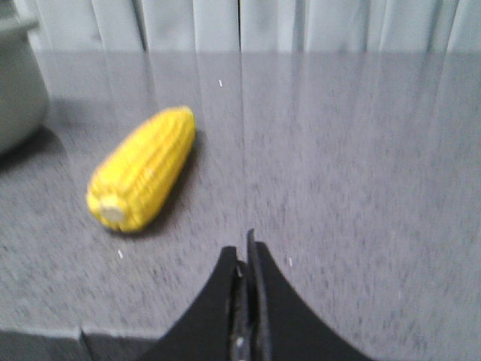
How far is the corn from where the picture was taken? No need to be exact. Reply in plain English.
251 millimeters.

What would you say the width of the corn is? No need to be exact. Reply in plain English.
About 55 millimeters across.

